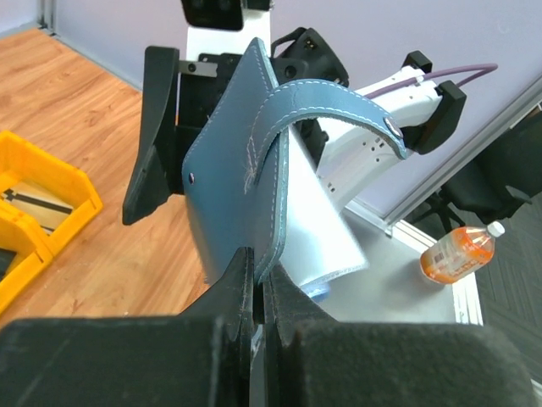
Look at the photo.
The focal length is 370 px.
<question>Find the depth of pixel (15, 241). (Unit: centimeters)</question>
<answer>49.2 cm</answer>
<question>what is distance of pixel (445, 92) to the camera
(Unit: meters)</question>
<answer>0.451 m</answer>
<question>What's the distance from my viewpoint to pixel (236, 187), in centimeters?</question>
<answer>15.3 cm</answer>
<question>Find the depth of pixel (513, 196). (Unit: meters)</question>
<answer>2.100 m</answer>
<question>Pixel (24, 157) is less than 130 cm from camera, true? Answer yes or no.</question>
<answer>yes</answer>
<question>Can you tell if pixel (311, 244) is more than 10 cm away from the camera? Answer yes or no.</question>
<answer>yes</answer>
